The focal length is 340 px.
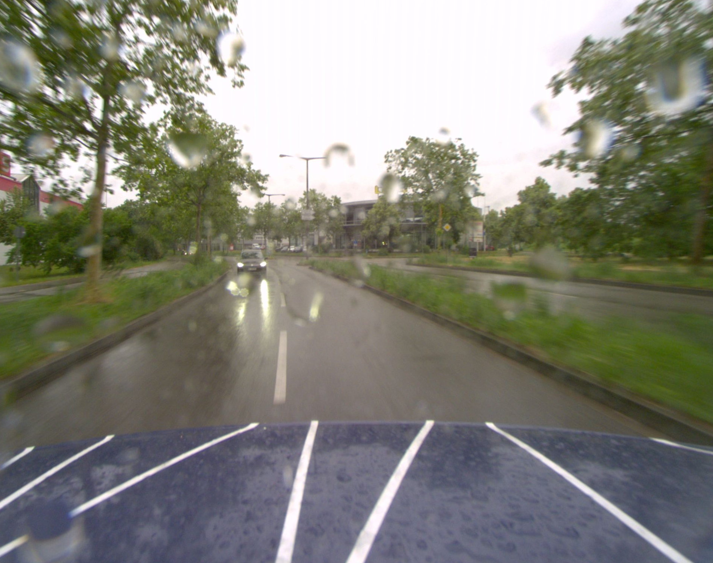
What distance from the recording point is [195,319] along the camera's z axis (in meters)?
8.23

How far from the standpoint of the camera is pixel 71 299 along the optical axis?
331 inches

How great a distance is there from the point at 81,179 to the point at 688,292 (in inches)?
737

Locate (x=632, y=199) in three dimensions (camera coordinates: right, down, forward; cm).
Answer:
(1807, -558, 2484)

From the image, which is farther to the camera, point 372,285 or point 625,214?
point 625,214

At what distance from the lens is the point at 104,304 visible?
833cm

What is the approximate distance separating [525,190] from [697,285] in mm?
41449

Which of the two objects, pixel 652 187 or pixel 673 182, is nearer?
pixel 673 182

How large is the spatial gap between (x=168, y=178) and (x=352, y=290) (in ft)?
52.0

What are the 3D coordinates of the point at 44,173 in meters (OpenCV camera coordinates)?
(-10.03, -3.42, 9.52)

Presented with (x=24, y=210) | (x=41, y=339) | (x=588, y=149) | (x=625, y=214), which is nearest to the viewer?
(x=41, y=339)

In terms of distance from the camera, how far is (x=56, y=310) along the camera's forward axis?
7.81 metres

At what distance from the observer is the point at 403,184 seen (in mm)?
26123

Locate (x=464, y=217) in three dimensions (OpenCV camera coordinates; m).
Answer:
(12.22, -7.65, 41.24)

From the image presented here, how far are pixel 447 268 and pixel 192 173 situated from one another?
17055 mm

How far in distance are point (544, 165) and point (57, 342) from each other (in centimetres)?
1793

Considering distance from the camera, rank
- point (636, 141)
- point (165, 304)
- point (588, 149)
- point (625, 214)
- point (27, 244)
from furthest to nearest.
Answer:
point (625, 214), point (27, 244), point (588, 149), point (636, 141), point (165, 304)

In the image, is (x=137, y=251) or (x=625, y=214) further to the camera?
(x=137, y=251)

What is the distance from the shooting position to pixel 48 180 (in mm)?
9855

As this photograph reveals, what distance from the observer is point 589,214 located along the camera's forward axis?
2483 cm

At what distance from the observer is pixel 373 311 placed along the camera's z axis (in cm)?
895

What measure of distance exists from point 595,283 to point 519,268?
537cm

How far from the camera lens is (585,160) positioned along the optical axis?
15.4m
